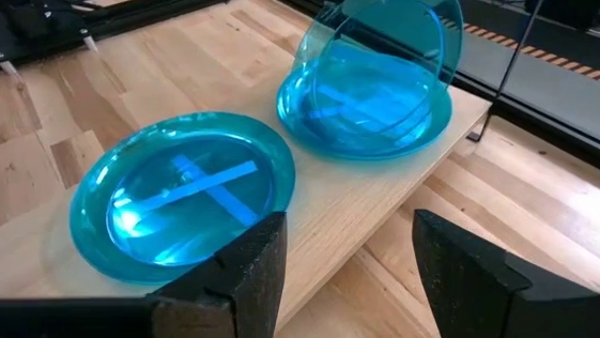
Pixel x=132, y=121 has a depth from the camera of 41.5 cm.
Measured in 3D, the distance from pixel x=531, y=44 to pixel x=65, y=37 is 246.2 cm.
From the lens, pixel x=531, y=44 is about 209.8 cm away.
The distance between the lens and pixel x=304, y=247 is 23.2 cm.
